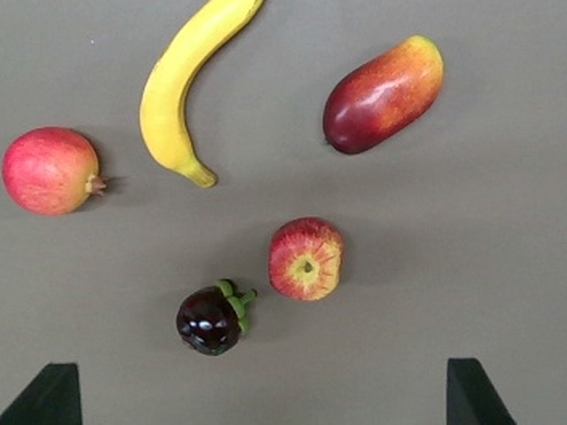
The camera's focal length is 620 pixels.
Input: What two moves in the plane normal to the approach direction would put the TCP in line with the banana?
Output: Left 5.3 centimeters, then up 14.0 centimeters
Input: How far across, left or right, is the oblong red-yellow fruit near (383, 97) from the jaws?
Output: Right 7.2 centimeters
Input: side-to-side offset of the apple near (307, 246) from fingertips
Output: Right 1.0 centimeters
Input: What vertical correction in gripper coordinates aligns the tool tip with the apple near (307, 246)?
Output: Down 6.0 centimeters
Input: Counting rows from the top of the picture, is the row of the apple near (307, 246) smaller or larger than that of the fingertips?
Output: Smaller
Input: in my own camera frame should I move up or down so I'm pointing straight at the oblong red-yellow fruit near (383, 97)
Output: Up
